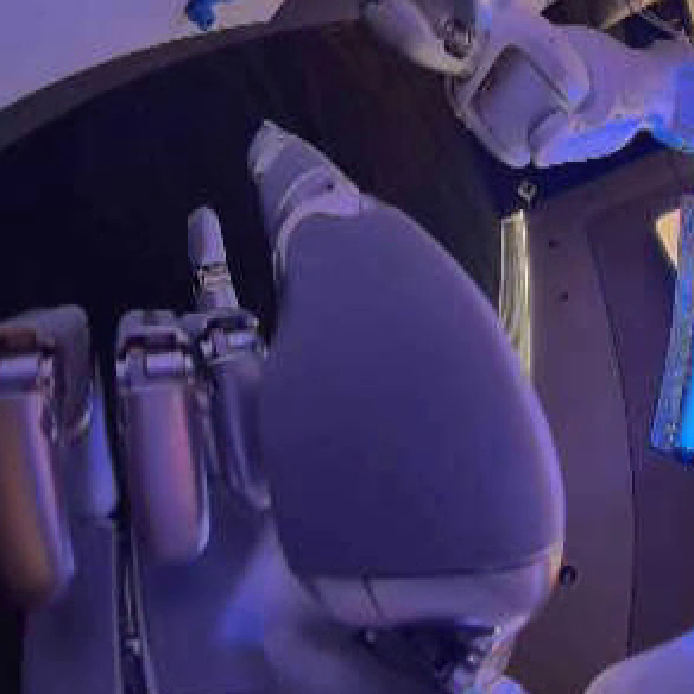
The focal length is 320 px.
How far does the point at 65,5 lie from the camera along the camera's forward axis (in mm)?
84

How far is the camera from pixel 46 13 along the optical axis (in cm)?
7.7

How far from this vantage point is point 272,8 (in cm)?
28.2

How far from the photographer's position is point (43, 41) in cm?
9.0

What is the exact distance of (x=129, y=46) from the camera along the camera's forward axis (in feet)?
0.524

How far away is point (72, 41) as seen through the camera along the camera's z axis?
109 mm

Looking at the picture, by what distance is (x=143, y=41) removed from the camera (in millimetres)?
169
